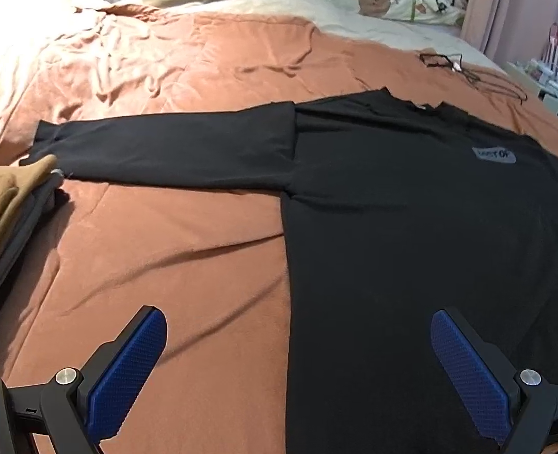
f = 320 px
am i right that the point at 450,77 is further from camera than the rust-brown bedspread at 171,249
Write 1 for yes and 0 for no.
1
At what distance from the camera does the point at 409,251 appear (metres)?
0.309 metres
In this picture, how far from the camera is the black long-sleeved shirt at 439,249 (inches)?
12.2 inches
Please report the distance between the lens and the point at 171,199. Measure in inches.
14.1 inches
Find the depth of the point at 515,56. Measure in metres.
1.220 metres
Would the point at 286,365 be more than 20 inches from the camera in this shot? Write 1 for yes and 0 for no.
0
